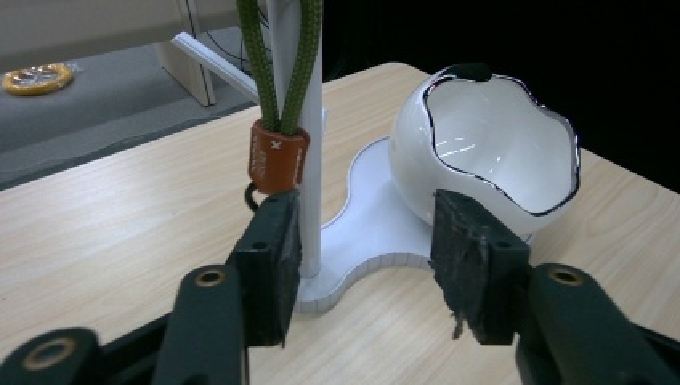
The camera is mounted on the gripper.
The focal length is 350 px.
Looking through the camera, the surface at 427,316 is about 23.5 cm away.
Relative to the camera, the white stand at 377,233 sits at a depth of 26.5 cm.
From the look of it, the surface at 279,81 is 14.1 cm from the camera.
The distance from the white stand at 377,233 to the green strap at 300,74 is 16.2 cm.
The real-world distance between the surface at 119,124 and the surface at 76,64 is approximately 67.9 cm.
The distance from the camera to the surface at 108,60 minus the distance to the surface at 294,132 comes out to 170.0 cm.
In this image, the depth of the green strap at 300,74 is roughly 12.9 cm.
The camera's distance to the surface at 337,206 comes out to 30.3 cm.
